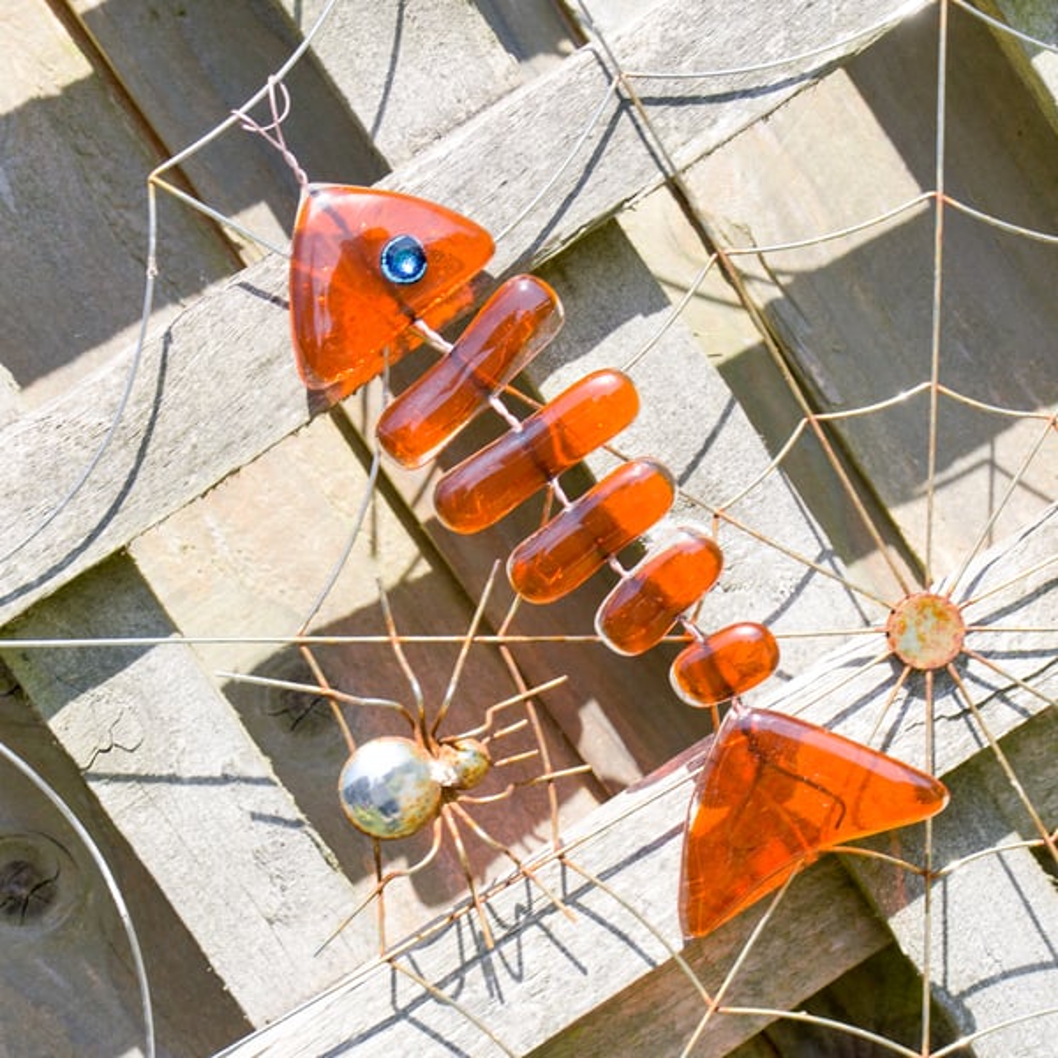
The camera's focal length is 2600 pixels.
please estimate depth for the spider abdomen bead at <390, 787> The distance from the camera to the spider abdomen bead at <390, 787> is 31.6 inches.
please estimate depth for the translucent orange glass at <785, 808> The distance from the camera to the translucent orange glass at <785, 808> is 33.4 inches.
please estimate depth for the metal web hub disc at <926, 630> The distance from the camera to the metal web hub disc at <926, 630> is 34.3 inches.
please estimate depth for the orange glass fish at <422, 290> The distance from the camera to the orange glass fish at <422, 290> is 33.0 inches.
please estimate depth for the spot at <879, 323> The distance from the camera to the spot at <879, 323> is 37.8 inches.
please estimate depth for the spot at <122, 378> The distance from the camera to the spot at <122, 378> is 33.1 inches.
